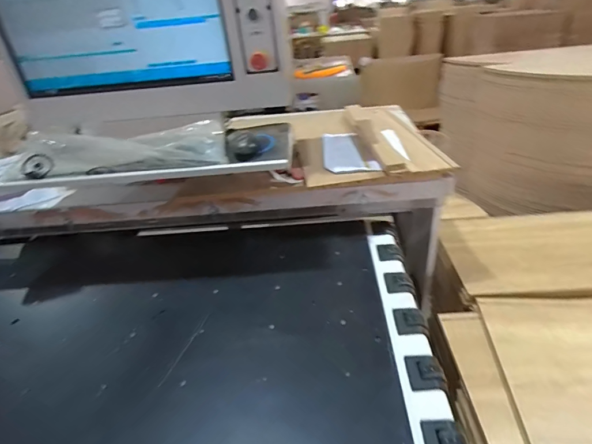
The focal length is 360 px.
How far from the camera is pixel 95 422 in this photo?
1.869ft

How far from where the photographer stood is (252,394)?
1.823ft

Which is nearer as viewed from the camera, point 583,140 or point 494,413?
point 494,413

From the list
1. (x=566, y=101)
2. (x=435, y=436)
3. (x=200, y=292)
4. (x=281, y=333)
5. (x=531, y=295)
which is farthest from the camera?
(x=566, y=101)

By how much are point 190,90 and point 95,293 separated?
495mm

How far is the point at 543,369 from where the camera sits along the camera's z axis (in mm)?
721

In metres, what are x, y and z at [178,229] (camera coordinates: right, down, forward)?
(-0.301, 0.018, 0.953)

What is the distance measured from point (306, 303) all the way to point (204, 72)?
1.847 feet

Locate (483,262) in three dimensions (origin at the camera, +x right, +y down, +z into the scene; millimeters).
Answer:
(539, 116, 1014)

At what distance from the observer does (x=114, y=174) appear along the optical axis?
2.388ft

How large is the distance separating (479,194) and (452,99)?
0.598 meters

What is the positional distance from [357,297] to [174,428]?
36.7 cm

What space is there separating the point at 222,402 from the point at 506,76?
1.842 meters

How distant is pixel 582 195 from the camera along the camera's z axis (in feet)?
5.401

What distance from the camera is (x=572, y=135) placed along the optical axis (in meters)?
1.608

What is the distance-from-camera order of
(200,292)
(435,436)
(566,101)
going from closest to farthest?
(435,436) → (200,292) → (566,101)

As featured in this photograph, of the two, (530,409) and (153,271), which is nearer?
(530,409)

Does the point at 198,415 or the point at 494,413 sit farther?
the point at 494,413

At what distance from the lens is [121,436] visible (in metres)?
0.539

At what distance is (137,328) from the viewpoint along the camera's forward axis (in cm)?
69.8

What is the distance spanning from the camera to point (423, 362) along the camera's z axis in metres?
0.572

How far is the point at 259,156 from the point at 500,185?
1599 mm

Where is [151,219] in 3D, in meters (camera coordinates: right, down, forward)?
(-0.359, -0.008, 0.927)
